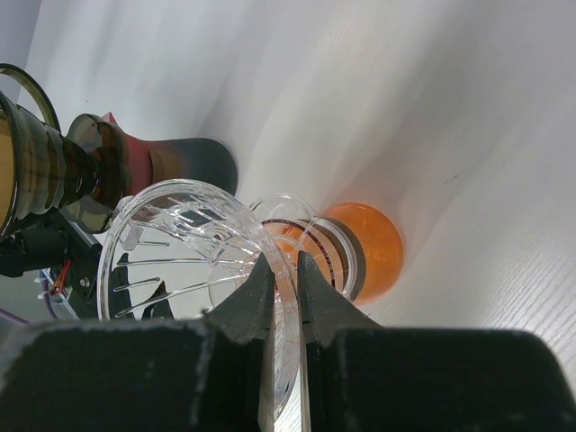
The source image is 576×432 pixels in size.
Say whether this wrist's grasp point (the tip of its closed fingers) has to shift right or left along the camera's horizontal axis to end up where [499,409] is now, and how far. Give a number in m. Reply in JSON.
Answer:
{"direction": "right", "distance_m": 0.019}

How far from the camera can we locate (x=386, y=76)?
29.5cm

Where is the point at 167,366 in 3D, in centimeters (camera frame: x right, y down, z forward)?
(-1.1, 1.4, 3.2)

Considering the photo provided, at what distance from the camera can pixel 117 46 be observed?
0.473m

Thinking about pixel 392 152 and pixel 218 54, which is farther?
pixel 218 54

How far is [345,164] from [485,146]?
112mm

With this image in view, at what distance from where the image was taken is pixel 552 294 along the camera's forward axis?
243mm

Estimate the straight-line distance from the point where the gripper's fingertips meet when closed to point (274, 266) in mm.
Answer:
23

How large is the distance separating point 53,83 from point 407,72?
55.8 centimetres

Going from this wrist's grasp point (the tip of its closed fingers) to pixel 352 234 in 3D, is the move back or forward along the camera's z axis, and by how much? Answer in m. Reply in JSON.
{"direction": "forward", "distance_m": 0.099}

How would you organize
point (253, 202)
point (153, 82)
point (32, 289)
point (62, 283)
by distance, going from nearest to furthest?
point (253, 202), point (153, 82), point (62, 283), point (32, 289)

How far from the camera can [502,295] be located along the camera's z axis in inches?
10.16

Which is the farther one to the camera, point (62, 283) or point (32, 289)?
point (32, 289)

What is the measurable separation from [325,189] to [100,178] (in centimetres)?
19.1

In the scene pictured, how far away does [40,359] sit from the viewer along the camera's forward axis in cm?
3.3

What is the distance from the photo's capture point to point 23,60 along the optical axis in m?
0.620

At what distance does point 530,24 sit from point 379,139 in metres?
0.128

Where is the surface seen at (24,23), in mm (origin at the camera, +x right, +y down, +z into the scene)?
(-454, -330, 593)

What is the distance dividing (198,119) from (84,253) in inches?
11.40

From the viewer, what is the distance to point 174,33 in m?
0.418

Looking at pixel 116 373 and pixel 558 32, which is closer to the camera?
pixel 116 373

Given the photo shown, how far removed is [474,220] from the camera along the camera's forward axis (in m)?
0.266

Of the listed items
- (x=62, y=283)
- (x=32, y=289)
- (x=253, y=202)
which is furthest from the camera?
(x=32, y=289)

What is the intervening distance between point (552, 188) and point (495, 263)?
6.4cm

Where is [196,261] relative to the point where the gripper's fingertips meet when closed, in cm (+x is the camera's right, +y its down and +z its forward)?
(-5.3, 0.8, 5.1)

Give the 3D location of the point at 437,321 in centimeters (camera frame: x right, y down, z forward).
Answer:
(11.7, 8.3, 28.1)

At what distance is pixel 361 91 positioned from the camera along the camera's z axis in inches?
12.07
